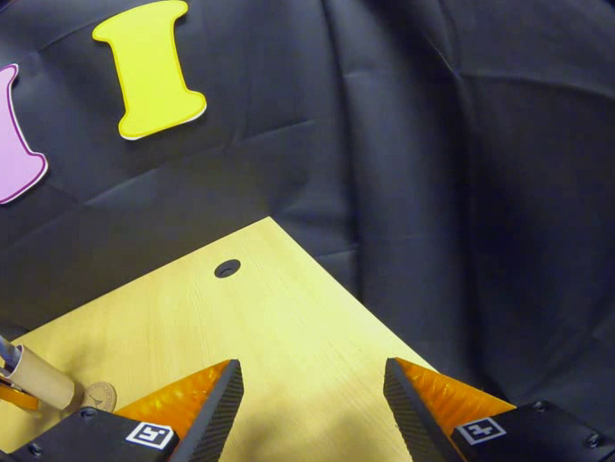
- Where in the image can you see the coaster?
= column 99, row 396
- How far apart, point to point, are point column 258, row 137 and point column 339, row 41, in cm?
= 27.2
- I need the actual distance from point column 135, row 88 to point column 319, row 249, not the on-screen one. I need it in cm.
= 58.1
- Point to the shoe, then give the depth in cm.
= No shoe in view
